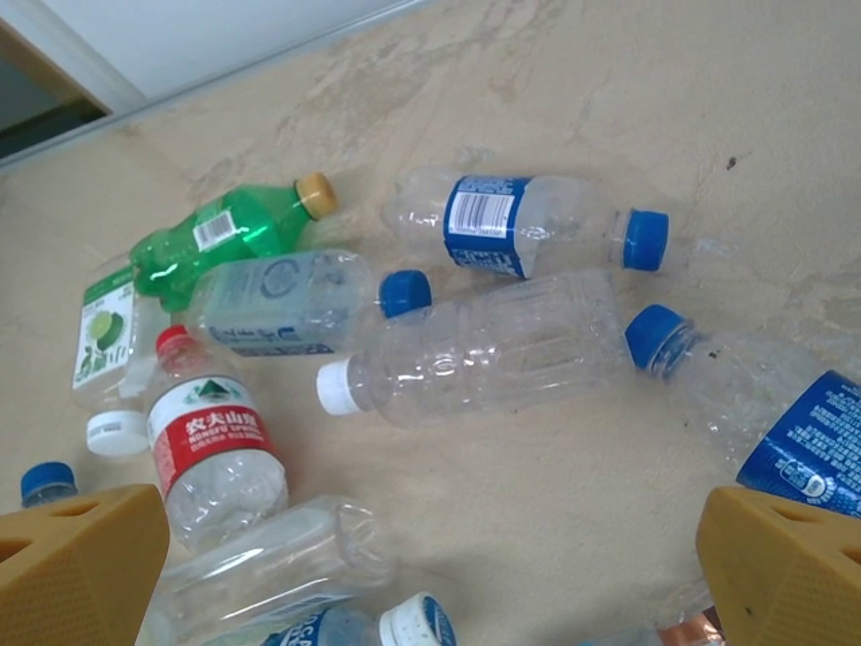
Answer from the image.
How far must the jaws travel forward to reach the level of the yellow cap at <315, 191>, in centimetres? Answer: 30
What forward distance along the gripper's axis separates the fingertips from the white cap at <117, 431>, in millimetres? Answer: 212
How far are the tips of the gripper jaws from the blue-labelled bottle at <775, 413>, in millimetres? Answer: 161
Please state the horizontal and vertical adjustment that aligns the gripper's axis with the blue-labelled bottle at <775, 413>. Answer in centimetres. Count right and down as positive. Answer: [13, 4]
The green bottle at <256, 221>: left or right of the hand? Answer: left
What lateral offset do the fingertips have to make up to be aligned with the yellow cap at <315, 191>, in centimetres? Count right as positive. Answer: -8
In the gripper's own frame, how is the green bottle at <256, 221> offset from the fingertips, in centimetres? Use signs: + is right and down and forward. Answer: [-12, 3, 29]
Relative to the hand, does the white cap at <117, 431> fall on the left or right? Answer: left
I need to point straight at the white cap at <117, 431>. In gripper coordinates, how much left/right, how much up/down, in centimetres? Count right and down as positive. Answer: [-21, 15]
